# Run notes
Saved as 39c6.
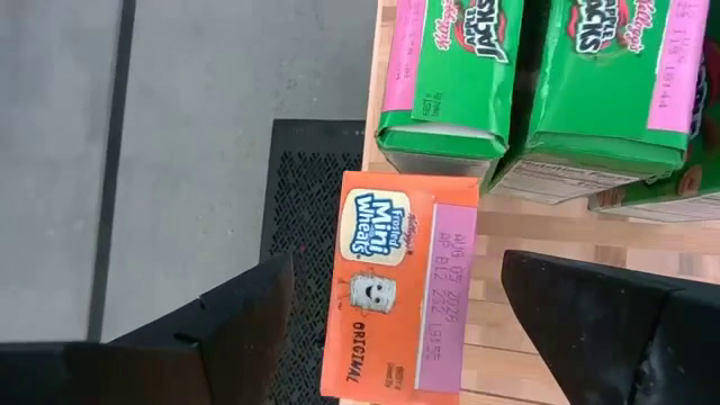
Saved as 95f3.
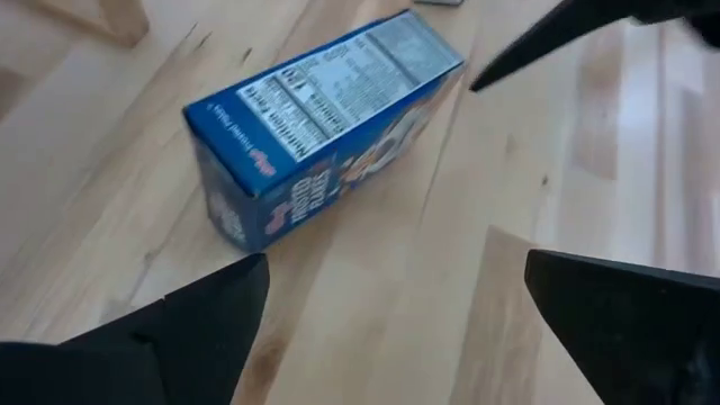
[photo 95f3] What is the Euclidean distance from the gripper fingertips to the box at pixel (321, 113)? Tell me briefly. Looks like 7 cm.
